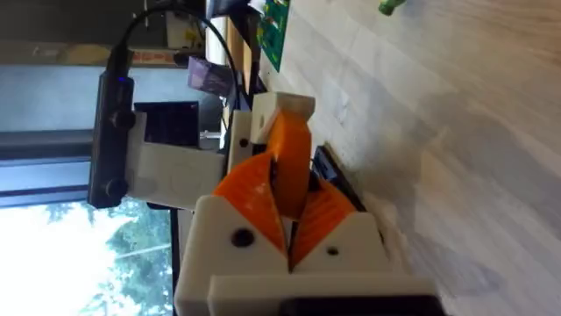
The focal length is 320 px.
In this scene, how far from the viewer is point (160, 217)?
401.0 cm

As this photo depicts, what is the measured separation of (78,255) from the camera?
11.857 feet

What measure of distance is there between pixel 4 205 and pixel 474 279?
3.714 meters

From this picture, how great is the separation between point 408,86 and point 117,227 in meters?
4.142

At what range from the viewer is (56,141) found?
289.5 cm

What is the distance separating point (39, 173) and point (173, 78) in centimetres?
146.8

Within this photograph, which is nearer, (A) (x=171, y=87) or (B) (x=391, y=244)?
(B) (x=391, y=244)

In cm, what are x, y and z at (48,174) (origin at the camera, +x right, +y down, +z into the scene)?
(-213.7, 19.1, 290.3)

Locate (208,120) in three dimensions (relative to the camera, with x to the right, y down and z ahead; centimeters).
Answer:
(-65.6, -28.0, 276.2)

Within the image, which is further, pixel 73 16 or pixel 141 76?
pixel 73 16

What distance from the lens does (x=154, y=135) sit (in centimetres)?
175.0

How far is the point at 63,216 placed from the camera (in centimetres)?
349.7

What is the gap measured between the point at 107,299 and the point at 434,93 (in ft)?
14.711

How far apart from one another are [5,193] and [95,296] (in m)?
1.600

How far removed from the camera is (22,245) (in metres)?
3.381

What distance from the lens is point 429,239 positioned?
1.038 ft

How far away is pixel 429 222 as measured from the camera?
315 millimetres

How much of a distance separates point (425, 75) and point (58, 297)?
4.547 metres

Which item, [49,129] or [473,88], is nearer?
[473,88]

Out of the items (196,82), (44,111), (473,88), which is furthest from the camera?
(44,111)

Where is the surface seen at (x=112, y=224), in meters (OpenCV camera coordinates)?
(-2.008, 0.831, 3.747)

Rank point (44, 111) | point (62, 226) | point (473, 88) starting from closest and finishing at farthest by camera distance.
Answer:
point (473, 88), point (44, 111), point (62, 226)

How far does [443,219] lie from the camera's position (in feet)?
0.978
